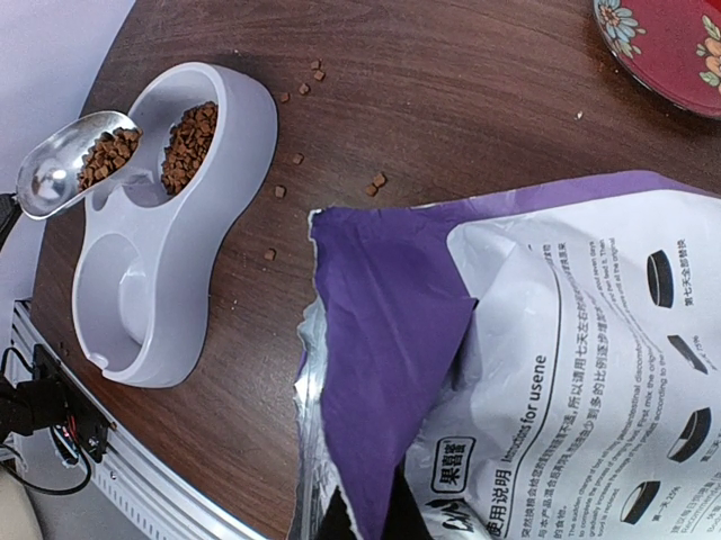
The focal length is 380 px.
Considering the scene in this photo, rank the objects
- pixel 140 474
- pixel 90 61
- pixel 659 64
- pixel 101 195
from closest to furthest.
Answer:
pixel 659 64 → pixel 101 195 → pixel 140 474 → pixel 90 61

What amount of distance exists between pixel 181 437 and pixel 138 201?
0.720 ft

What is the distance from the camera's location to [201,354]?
12.03 inches

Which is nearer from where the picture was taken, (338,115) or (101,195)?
(338,115)

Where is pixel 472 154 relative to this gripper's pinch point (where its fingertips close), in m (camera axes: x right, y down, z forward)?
(0.071, -0.131, 0.154)

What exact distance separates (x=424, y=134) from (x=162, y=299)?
0.23 metres

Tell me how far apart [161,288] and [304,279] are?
0.369 feet

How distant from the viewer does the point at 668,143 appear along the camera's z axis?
202 mm

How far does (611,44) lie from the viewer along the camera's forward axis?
0.20 m

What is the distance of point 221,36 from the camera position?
1.072 ft

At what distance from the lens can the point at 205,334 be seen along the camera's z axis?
0.998 ft

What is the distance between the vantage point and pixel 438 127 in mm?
254

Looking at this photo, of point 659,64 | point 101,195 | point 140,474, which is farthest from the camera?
point 140,474

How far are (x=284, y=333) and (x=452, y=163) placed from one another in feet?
0.57

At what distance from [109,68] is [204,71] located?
11.19 inches

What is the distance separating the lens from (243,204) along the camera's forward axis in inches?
11.57

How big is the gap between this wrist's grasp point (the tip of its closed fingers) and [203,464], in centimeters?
28.9

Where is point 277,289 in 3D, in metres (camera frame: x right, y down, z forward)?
(-0.067, 0.017, 0.285)

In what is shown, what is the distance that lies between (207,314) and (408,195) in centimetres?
19.2

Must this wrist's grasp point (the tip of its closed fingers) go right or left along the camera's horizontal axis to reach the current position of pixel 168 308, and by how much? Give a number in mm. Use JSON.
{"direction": "left", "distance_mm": 155}

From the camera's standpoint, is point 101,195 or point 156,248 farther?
point 101,195

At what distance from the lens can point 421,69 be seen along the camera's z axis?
10.24 inches

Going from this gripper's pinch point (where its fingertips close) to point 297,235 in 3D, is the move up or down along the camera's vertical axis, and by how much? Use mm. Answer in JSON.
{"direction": "up", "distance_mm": 78}

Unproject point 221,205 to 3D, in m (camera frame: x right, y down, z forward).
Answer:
(-0.112, -0.048, 0.278)

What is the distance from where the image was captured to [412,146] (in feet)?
0.85

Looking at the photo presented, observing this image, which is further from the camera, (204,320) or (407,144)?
(204,320)

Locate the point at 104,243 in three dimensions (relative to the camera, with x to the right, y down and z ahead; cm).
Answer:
(-24.3, -2.2, 29.7)
